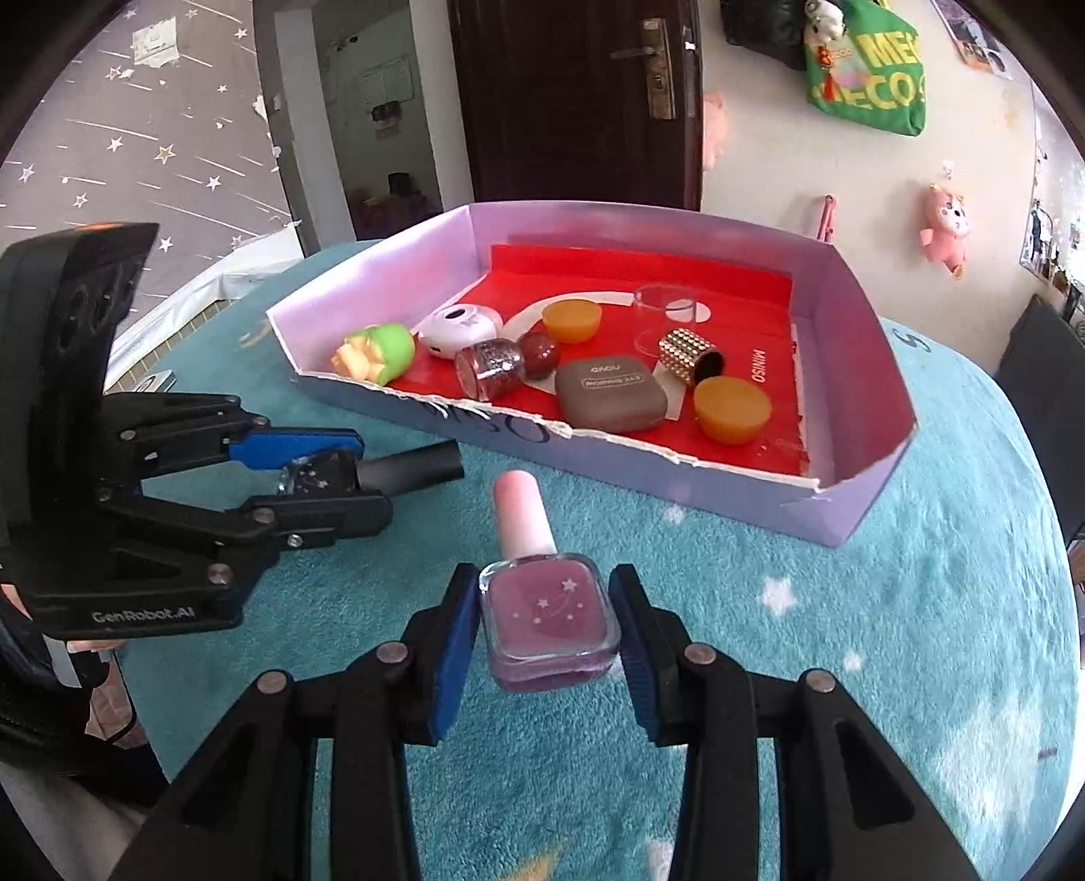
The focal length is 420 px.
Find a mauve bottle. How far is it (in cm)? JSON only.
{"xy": [548, 616], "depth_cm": 10.0}
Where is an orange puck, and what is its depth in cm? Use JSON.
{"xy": [732, 411], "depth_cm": 16.7}
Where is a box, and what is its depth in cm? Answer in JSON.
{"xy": [856, 408], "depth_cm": 14.5}
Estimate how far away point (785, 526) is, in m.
0.14
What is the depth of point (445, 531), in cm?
16.3
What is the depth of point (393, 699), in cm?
6.6
